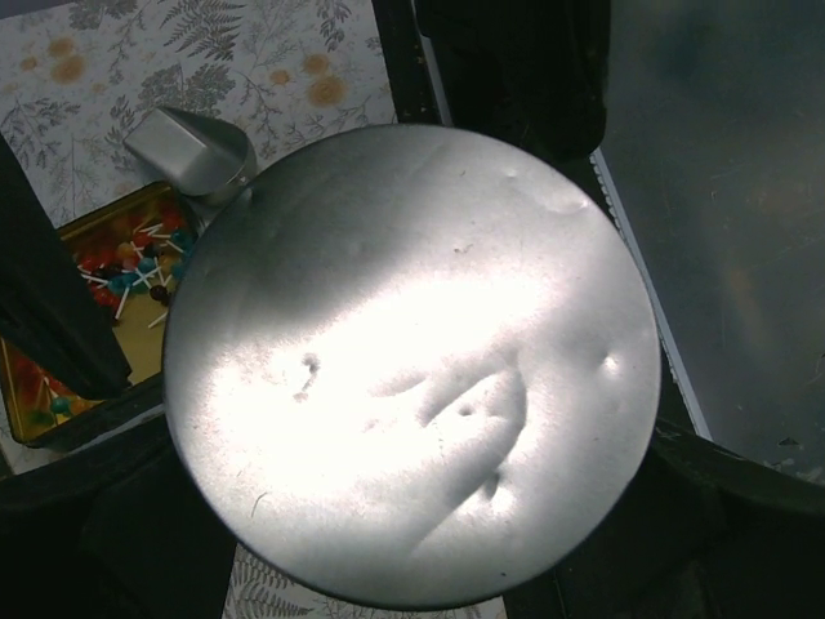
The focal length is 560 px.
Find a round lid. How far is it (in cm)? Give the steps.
Position in the image: (411, 357)
Opposite edges: (239, 538), (583, 194)
Apparent size = sqrt((583 - 239)^2 + (538 - 194)^2) = 486 px
Actual size: about 8.0 cm
Depth = focal length * actual size / apparent size = 560 * 8.0 / 486 = 9.2 cm
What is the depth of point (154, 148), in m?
0.528
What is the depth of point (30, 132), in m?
0.579
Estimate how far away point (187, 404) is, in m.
0.085
